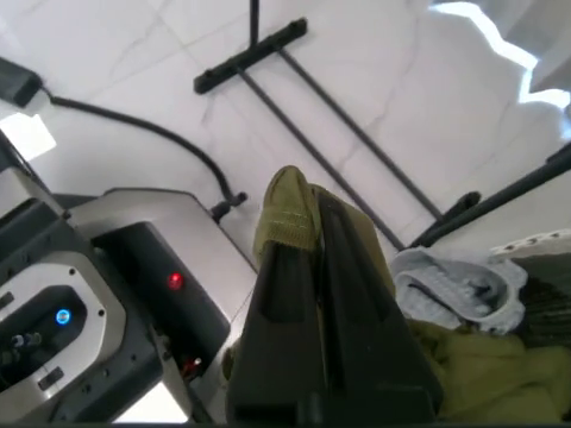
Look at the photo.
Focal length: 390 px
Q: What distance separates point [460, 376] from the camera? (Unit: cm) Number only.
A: 46.1
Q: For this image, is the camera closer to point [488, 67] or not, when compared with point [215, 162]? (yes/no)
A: No.
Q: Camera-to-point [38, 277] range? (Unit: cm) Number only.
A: 44.4
